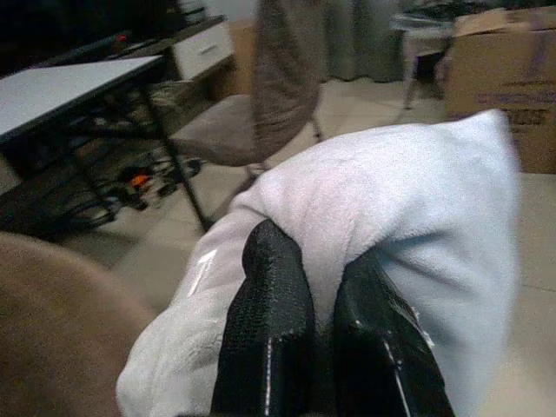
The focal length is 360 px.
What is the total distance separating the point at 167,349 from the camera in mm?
97

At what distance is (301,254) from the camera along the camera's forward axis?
72 millimetres

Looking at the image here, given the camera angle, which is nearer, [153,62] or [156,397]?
[156,397]

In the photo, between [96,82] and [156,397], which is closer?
[156,397]

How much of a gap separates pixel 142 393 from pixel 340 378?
7.9 centimetres

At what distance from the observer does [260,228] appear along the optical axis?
3.01 inches

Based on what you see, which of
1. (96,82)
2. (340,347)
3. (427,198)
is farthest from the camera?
(96,82)

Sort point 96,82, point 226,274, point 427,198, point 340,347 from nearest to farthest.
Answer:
point 340,347, point 427,198, point 226,274, point 96,82

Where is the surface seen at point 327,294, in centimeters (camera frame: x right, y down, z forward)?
(0.9, 1.6, 6.7)

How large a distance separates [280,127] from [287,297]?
3.227 feet

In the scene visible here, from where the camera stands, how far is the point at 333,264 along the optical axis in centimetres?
6.8

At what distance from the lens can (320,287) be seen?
0.07 meters

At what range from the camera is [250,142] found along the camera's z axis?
1.05 m

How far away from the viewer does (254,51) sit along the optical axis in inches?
34.45

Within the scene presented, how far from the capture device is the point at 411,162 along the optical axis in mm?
91

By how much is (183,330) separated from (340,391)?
0.169 ft

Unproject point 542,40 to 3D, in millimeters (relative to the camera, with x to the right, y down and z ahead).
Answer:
(769, -492, 1036)

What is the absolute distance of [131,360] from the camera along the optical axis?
0.423 ft

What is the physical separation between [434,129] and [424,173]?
38 millimetres

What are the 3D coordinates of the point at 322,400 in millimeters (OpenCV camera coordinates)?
(8, 37, 69)

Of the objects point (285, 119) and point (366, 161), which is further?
point (285, 119)

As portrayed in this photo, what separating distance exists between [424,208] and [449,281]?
25 mm

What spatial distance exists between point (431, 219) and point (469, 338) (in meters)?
0.04
